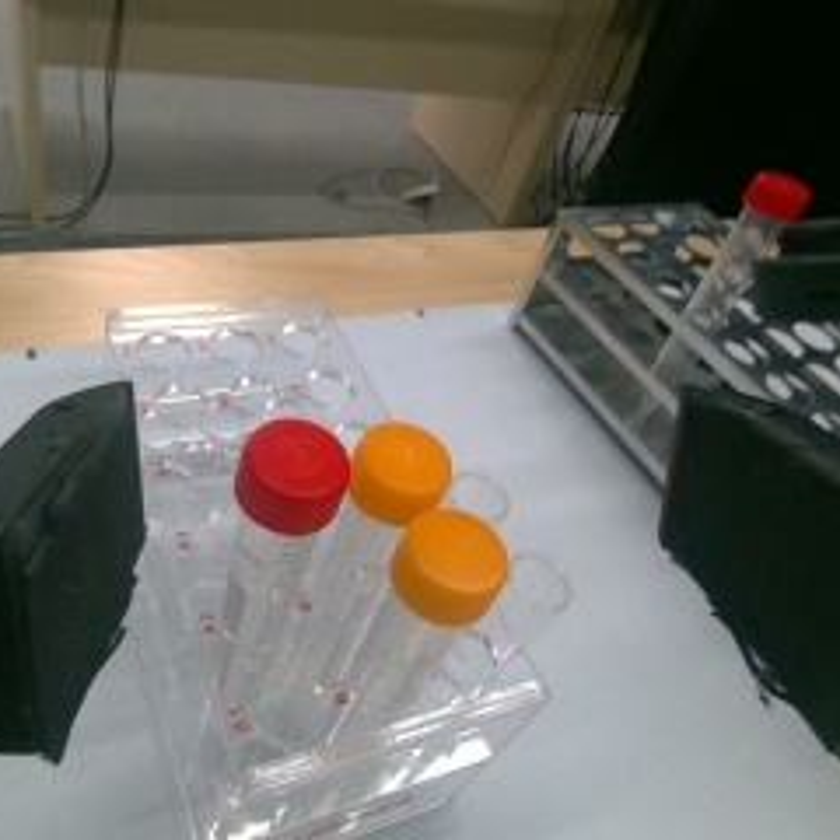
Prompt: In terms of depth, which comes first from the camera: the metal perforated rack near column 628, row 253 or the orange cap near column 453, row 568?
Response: orange cap

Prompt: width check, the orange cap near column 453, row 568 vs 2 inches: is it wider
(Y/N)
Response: N

